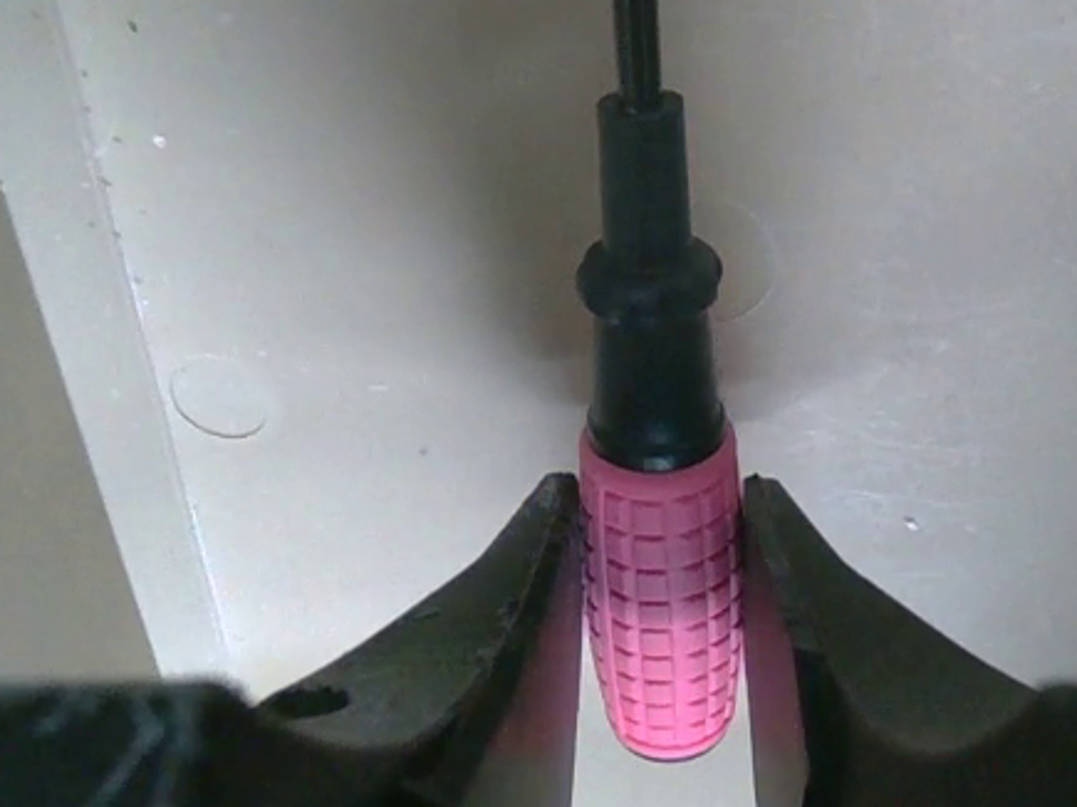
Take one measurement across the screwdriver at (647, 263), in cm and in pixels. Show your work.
True size ≈ 1.6 cm
Edges: (580, 264), (718, 262)
Size in pixels = sqrt((718 - 580)^2 + (264 - 262)^2) = 138 px
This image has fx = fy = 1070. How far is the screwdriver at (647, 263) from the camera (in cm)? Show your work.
Distance = focal length * true size / size in pixels = 1070 * 1.6 / 138 = 12.4 cm
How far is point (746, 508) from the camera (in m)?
0.13
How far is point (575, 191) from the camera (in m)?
0.14
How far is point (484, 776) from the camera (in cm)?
6.4
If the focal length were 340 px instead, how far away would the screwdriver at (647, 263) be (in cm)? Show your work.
Distance = focal length * true size / size in pixels = 340 * 1.6 / 138 = 3.9 cm
